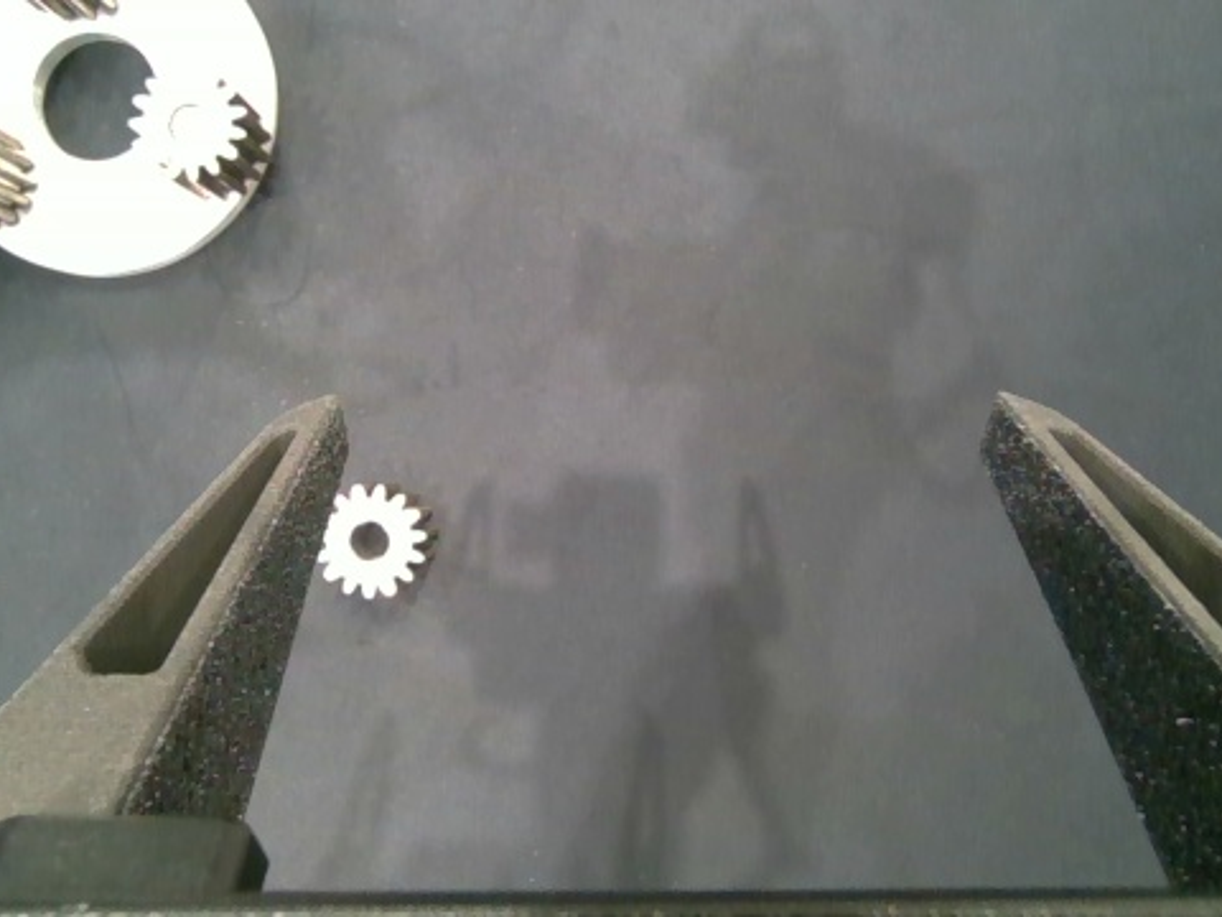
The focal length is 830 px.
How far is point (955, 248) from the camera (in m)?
0.325
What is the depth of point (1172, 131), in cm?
32.5
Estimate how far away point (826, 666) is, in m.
0.325
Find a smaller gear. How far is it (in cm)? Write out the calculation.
Pixel: (202, 136)
Opposite edges: (170, 171), (235, 93)
Size in pixels = √((235 − 170)² + (171 − 93)²) = 102 px
Physical size ≈ 3.6 cm
Distance = focal length × physical size ÷ size in pixels = 830 × 3.6 ÷ 102 = 29.3 cm
